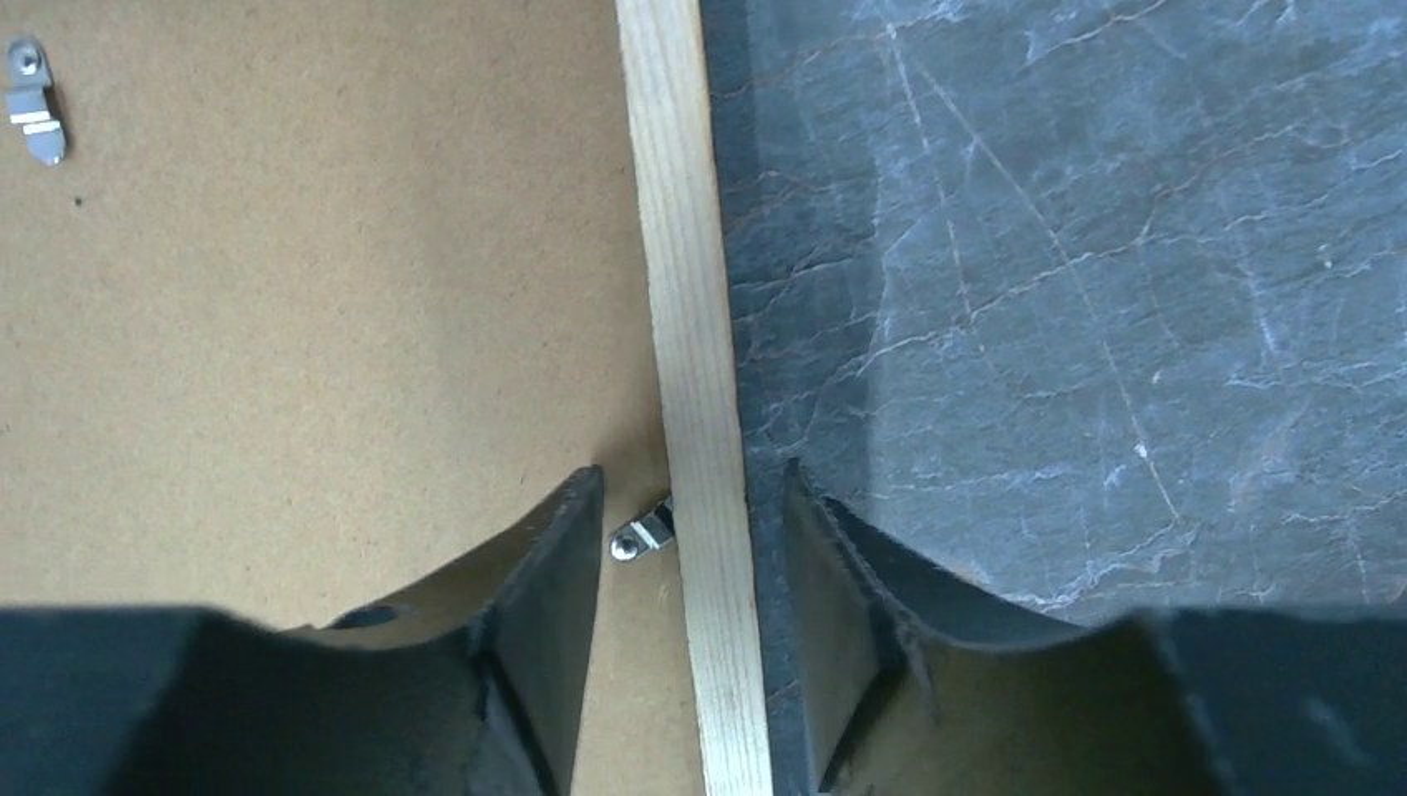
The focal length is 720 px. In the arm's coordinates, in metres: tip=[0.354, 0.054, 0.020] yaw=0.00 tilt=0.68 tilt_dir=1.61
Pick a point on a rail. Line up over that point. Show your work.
Rail: pixel (684, 548)
Where the gripper would land: (692, 481)
Offset right in the picture ≈ -0.001 m
Offset up in the picture ≈ -0.015 m
Picture right, in the arm's axes = (cos(yaw), sin(yaw)) = (cos(0.00), sin(0.00)) = (1.000, 0.000)
Picture up, in the arm's axes = (-sin(yaw), cos(yaw)) = (0.000, 1.000)
Move = offset right * picture right + offset up * picture up = -0.001 * (1.000, 0.000) + (-0.015) * (0.000, 1.000) = (-0.001, -0.015) m
Goal = tip + move = (0.354, 0.054) + (-0.001, -0.015) = (0.353, 0.039) m
Length of the move = sqrt((-0.001)^2 + (-0.015)^2) = 0.015 m
Lined up before the move (within 0.02 m)? 0.015 < 0.02, so yes
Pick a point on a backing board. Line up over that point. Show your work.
Backing board: pixel (332, 299)
Where the gripper would land: (692, 481)
Offset right in the picture ≈ -0.076 m
Offset up in the picture ≈ 0.037 m
Picture right, in the arm's axes = (cos(yaw), sin(yaw)) = (cos(0.00), sin(0.00)) = (1.000, 0.000)
Picture up, in the arm's axes = (-sin(yaw), cos(yaw)) = (0.000, 1.000)
Move = offset right * picture right + offset up * picture up = -0.076 * (1.000, 0.000) + 0.037 * (0.000, 1.000) = (-0.076, 0.037) m
Goal = tip + move = (0.354, 0.054) + (-0.076, 0.037) = (0.278, 0.091) m
Length of the move = sqrt((-0.076)^2 + 0.037^2) = 0.085 m
Lined up before the move (within 0.02 m)? 0.085 >= 0.02, so no
